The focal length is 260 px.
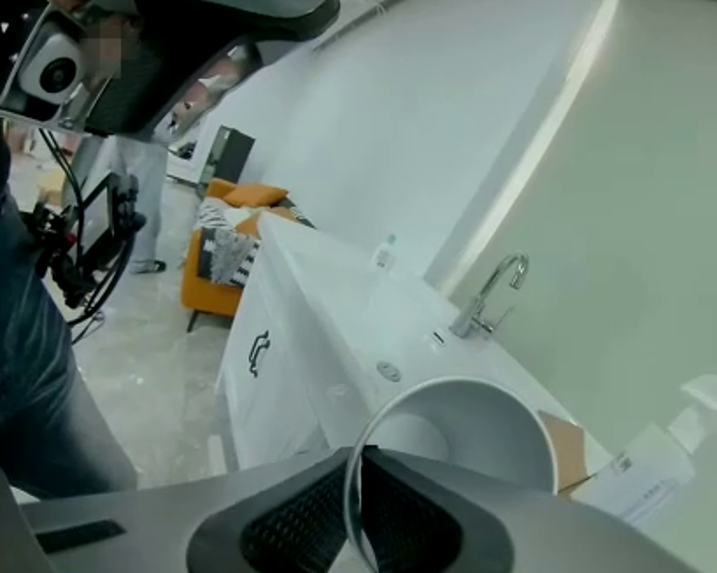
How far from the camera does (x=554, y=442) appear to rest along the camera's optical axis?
360 millimetres

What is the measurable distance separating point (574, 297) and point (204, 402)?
1379 mm

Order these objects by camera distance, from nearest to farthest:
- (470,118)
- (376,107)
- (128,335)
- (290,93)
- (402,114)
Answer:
(470,118)
(128,335)
(402,114)
(376,107)
(290,93)

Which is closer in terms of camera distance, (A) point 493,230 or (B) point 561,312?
(B) point 561,312

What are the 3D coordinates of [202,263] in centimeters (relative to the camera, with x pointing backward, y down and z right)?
(-107.2, -11.3, -69.2)

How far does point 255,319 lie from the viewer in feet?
2.35

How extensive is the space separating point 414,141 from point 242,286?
1038 millimetres

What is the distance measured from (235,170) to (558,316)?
4.11m

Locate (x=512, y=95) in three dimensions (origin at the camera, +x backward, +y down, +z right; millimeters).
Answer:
(-742, -680, 527)

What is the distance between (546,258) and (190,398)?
140.8 centimetres

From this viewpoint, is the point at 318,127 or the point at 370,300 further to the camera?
the point at 318,127

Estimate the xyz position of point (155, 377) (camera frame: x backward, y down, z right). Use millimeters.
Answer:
(-895, 361, -858)

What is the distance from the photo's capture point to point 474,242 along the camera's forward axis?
0.91 metres

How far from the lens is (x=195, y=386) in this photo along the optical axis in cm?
96.9

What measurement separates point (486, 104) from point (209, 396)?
159.4cm

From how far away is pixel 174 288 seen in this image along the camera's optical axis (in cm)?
142.7

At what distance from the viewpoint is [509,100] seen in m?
0.75

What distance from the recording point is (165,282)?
1426mm

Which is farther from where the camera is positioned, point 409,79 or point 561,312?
point 409,79

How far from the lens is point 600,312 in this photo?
0.56 m

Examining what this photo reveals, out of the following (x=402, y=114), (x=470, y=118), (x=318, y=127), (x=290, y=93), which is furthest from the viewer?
(x=290, y=93)

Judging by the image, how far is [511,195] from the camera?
0.84 m

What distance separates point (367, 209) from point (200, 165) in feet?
11.52
